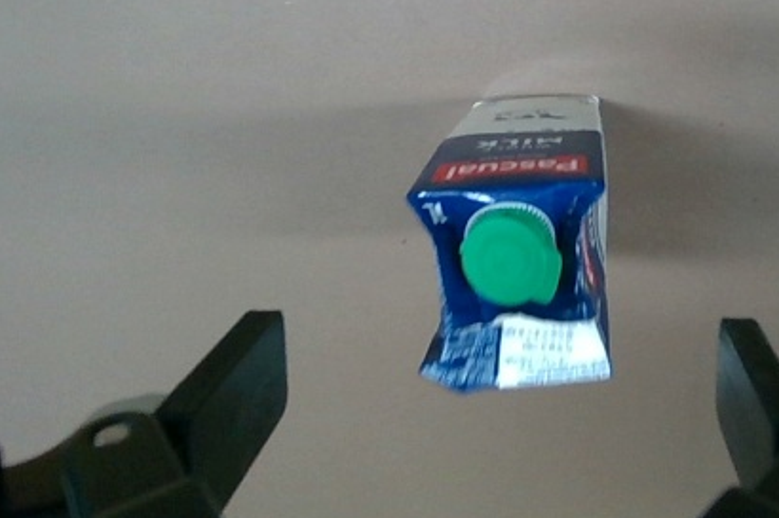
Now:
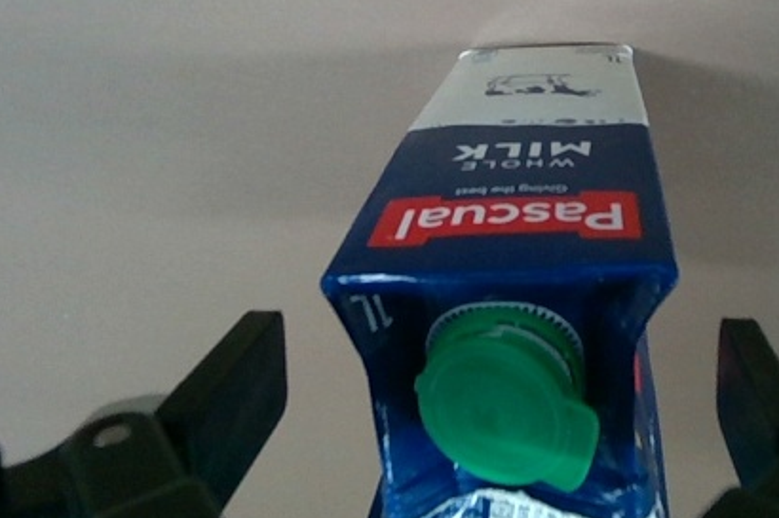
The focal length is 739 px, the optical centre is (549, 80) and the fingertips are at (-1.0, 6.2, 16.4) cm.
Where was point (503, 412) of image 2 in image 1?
[509, 261]
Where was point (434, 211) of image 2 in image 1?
[467, 166]
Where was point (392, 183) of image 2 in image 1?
[440, 158]
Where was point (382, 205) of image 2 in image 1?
[436, 166]
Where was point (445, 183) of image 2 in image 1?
[473, 156]
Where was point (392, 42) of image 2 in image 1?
[423, 97]
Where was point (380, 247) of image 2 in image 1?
[438, 182]
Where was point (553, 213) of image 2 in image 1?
[537, 164]
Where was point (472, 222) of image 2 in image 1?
[490, 170]
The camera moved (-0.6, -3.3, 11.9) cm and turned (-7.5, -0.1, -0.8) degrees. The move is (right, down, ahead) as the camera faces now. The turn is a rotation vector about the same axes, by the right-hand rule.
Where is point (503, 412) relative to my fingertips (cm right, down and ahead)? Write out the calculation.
Same point in image 1: (509, 261)
Lens distortion: small
With the camera's turn undone = (509, 261) rotated by (7.5, 0.1, 0.8) degrees = (509, 161)
Parallax in y = 161 − 412 = -251 px
Pixels from centre = 161 − 80 = 81 px
Depth = (focal length × move down − pixels from centre × move ahead) / parallax = (739 × (-3.3) − 81 × 11.9) / (-251) = (-2438.7 − 963.9) / (-251) = -3402.6 / (-251) = 13.6 cm
Right of the camera = (x − centre x) × depth / focal length = (503 − 549) × 13.6 / 739 = -0.8 cm
Down from the camera = (y − centre y) × depth / focal length = (412 − 80) × 13.6 / 739 = 6.1 cm
From the fingertips = (right, down, depth) − fingertips = (-0.8, 6.1, 13.6) − (-1.0, 6.2, 16.4) = (0.2, -0.1, -2.8) cm
Between the fingers? maybe
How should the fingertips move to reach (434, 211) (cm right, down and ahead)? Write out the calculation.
Same point in image 1: (467, 166)
Lens distortion: small
With the camera's turn undone = (467, 166) rotated by (7.5, 0.1, 0.8) degrees = (468, 68)
Parallax in y = 68 − 211 = -143 px
Pixels from centre = 68 − 80 = -12 px
Depth = (focal length × move down − pixels from centre × move ahead) / parallax = (739 × (-3.3) − (-12) × 11.9) / (-143) = (-2438.7 − (-142.8)) / (-143) = -2295.9 / (-143) = 16.1 cm
Right of the camera = (x − centre x) × depth / focal length = (434 − 549) × 16.1 / 739 = -2.5 cm
Down from the camera = (y − centre y) × depth / focal length = (211 − 80) × 16.1 / 739 = 2.9 cm
From the fingertips = (right, down, depth) − fingertips = (-2.5, 2.9, 16.1) − (-1.0, 6.2, 16.4) = (-1.5, -3.3, -0.3) cm
Between the fingers? no
